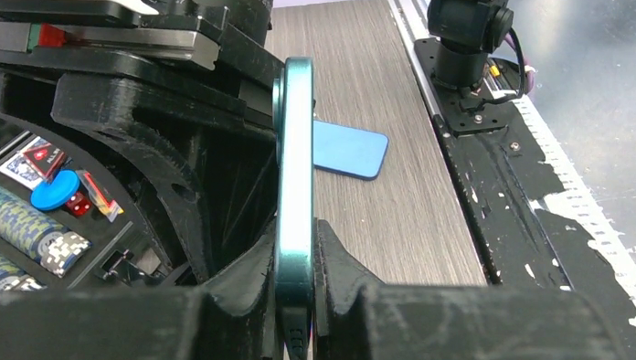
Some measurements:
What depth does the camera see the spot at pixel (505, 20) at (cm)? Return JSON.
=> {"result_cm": 44.0}
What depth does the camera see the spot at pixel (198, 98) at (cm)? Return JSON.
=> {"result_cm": 10.5}
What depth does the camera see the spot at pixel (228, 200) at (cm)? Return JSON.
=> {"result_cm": 15.0}
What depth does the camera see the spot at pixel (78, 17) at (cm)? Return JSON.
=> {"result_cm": 8.8}
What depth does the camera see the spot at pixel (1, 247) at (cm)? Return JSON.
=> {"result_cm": 37.0}
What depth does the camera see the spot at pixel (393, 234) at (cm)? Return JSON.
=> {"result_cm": 41.8}
